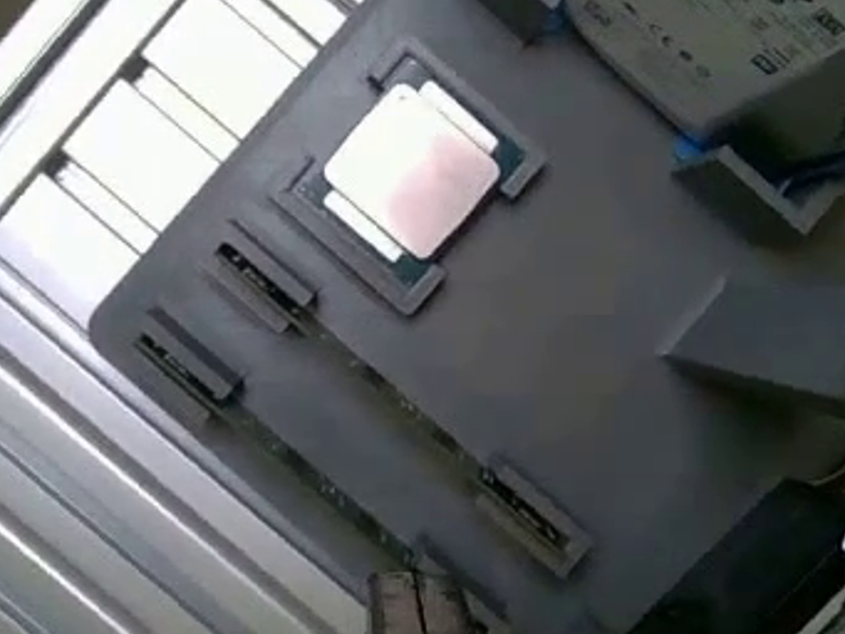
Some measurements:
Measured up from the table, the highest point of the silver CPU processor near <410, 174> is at 0.02 metres.
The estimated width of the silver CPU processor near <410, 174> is 0.05 metres.
